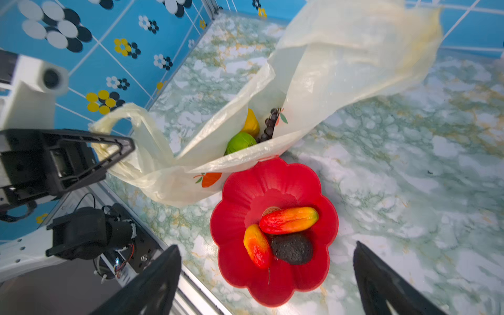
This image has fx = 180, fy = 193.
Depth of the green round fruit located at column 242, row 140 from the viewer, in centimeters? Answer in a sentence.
Looking through the camera, the green round fruit located at column 242, row 140 is about 37.0cm away.
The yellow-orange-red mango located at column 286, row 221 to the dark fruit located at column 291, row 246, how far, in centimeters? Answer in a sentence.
In the real scene, the yellow-orange-red mango located at column 286, row 221 and the dark fruit located at column 291, row 246 are separated by 4.3cm, point to point.
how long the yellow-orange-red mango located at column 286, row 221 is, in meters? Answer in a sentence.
Lengthwise, the yellow-orange-red mango located at column 286, row 221 comes in at around 0.119m.
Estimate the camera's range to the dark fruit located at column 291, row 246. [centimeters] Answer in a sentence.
The dark fruit located at column 291, row 246 appears at a camera distance of 31.5cm.
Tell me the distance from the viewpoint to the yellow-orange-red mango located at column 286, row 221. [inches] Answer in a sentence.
The yellow-orange-red mango located at column 286, row 221 is at a depth of 13.5in.
